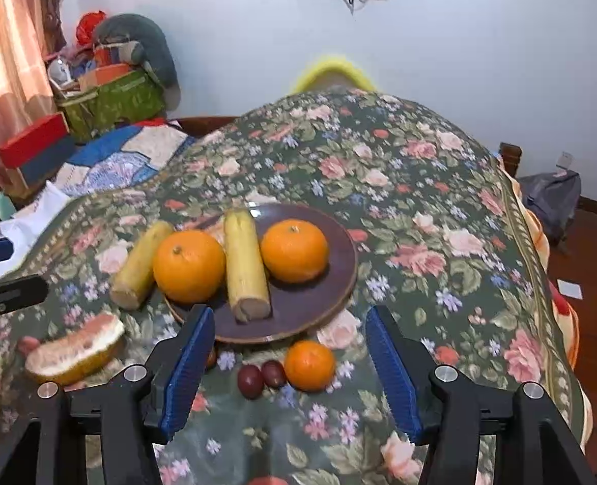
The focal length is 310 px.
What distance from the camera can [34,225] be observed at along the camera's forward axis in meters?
0.575

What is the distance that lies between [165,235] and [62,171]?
2.831 feet

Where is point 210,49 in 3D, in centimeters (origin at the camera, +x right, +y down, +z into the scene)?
(-44.9, -99.8, 136.6)

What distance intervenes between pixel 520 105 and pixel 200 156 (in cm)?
142.9

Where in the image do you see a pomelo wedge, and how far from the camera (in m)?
[76,350], 0.217 m

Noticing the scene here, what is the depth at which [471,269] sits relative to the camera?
304mm

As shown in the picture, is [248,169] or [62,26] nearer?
[248,169]

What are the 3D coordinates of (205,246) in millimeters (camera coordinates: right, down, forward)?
(-80, 3, 265)

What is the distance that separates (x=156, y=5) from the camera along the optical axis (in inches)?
48.05

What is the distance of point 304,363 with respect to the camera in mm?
211

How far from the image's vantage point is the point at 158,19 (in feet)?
4.196

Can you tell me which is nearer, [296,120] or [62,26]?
[296,120]

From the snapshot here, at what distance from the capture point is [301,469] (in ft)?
0.567

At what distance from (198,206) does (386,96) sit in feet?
1.564

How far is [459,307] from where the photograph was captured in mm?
277

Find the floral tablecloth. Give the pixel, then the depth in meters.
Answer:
(425, 254), 0.333 meters

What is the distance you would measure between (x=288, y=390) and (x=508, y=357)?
0.683 ft

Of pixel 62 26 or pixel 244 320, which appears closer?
pixel 244 320

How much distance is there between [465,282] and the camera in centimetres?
29.3

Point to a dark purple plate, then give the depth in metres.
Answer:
(327, 300), 0.269 metres
